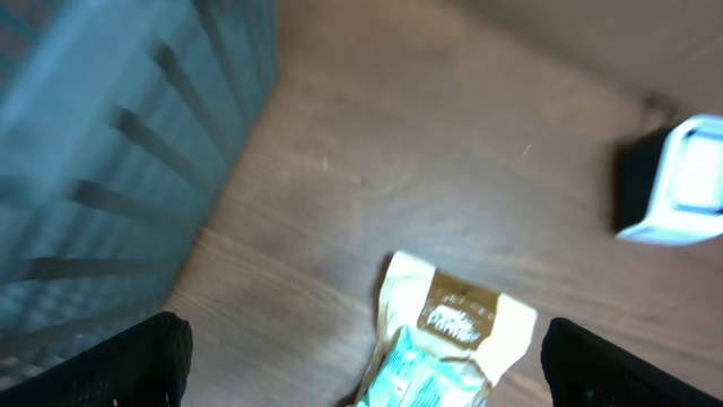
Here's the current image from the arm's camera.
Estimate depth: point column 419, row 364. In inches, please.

about 12.8 inches

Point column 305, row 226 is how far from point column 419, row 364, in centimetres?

about 17.9 centimetres

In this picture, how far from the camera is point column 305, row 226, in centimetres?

about 39.9 centimetres

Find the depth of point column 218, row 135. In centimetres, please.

about 28.6 centimetres

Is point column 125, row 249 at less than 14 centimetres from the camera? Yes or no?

no

